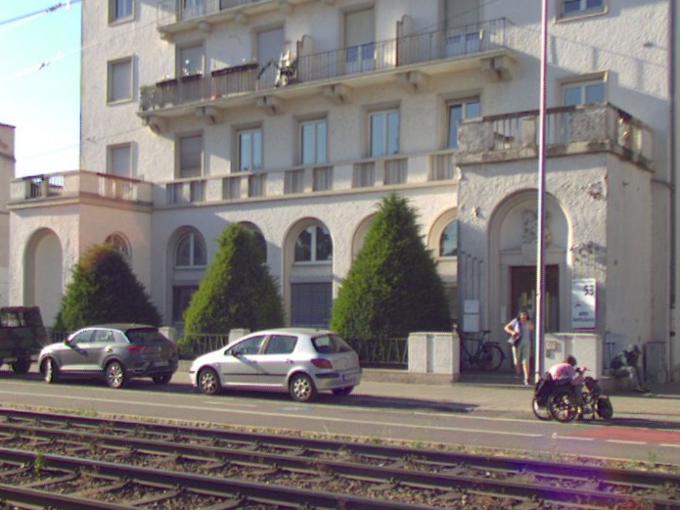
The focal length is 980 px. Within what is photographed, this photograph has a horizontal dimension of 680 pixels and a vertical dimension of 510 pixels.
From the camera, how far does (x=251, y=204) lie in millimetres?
35111

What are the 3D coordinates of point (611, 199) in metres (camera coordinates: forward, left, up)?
(25.10, -6.49, 1.31)

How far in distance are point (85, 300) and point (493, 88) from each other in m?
14.5

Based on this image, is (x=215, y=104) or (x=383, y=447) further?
(x=215, y=104)

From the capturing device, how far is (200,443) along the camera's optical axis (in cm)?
1184

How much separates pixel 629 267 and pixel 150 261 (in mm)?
18422

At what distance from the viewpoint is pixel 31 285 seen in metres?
35.8

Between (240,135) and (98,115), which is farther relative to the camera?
(98,115)

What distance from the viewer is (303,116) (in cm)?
3439

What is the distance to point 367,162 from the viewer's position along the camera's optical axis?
3288cm

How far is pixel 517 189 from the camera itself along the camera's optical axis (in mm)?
25968

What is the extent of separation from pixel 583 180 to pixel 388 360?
6.42 meters

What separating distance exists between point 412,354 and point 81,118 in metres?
21.3

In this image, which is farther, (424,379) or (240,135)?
(240,135)

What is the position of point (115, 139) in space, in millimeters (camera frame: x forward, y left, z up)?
(39075, 9126, 4577)

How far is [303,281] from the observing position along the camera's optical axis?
112ft

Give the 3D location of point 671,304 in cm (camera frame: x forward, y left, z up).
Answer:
(2814, -890, -136)

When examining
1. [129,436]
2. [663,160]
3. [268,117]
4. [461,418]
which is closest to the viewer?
[129,436]

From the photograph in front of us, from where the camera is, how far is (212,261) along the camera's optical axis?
1412 inches

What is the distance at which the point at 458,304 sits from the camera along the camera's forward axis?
3116 centimetres

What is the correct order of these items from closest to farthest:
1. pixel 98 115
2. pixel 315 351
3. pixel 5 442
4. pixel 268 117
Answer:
pixel 5 442 < pixel 315 351 < pixel 268 117 < pixel 98 115

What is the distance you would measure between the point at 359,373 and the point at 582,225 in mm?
7172

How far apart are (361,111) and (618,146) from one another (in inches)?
397
